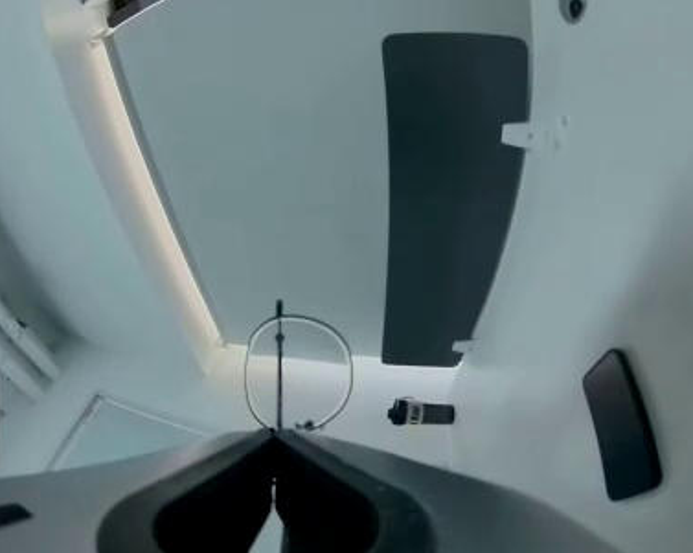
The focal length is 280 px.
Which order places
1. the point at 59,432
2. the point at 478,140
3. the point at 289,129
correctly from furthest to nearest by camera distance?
1. the point at 59,432
2. the point at 289,129
3. the point at 478,140

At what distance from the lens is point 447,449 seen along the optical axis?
2.593 feet

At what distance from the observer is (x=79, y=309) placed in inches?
36.22

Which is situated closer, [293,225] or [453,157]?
[453,157]

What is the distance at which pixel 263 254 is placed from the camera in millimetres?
782

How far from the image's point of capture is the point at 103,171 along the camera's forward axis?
20.73 inches

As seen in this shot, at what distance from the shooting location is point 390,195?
52.6 centimetres

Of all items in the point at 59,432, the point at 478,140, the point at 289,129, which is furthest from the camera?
the point at 59,432

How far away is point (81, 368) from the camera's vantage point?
39.15 inches

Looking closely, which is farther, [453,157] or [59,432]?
[59,432]

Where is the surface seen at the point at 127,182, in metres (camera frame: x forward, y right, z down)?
(0.606, -0.600, -0.280)

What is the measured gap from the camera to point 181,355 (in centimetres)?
97.1

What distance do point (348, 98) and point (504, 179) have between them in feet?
1.122

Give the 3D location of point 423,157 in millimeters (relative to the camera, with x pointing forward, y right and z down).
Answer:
(478, 140, -208)

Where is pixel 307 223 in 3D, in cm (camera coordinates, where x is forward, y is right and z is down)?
(71.3, -9.8, -14.0)

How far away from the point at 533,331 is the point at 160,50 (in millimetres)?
991

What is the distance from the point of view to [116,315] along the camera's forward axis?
882 mm

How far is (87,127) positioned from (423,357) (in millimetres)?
1125

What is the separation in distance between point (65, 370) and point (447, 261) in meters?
1.842

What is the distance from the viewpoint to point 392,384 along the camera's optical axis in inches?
38.01

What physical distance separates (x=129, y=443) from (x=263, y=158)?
117.2 centimetres

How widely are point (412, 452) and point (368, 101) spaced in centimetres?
95.2
